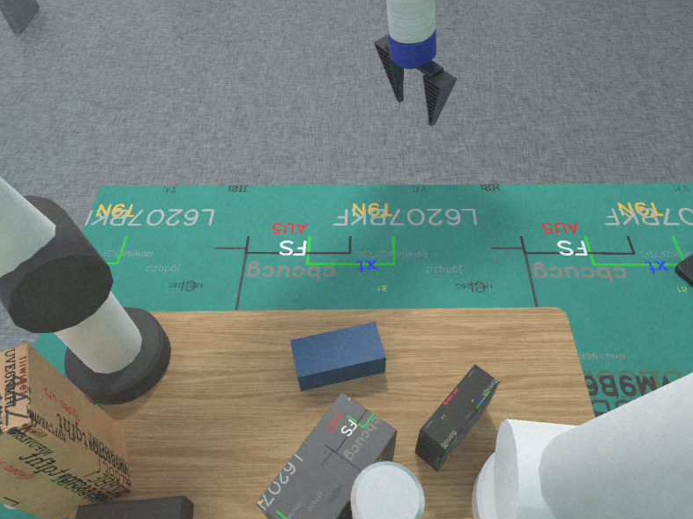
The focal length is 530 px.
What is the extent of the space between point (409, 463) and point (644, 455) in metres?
0.32

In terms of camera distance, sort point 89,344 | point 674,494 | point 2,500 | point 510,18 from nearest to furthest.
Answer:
point 674,494
point 2,500
point 89,344
point 510,18

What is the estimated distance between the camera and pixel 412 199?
72.9cm

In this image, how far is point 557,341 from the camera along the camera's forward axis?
59.2 centimetres

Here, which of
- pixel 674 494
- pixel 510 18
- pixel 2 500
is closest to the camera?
pixel 674 494

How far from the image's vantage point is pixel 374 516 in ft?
1.21

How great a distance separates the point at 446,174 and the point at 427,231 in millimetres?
1250

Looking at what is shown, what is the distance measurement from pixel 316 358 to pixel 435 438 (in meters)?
0.15

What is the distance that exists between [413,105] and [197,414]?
5.931 feet

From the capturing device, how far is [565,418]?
1.773 ft

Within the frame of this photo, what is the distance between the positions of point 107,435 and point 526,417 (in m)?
0.41

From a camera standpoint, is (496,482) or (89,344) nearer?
(496,482)

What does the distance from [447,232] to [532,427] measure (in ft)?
1.09

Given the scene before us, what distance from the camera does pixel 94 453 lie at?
45.0 centimetres

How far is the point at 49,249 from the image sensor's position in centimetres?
40.3

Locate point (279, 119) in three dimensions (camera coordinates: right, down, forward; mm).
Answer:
(-265, -558, 2104)

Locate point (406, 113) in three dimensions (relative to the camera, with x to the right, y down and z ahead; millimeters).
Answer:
(240, -581, 2100)

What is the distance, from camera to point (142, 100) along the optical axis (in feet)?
7.24

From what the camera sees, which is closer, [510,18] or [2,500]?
[2,500]

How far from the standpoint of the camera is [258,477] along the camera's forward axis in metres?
0.52

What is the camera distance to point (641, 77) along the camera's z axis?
2.19 meters

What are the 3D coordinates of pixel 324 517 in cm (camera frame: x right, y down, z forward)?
(-1.7, 20.4, 41.6)
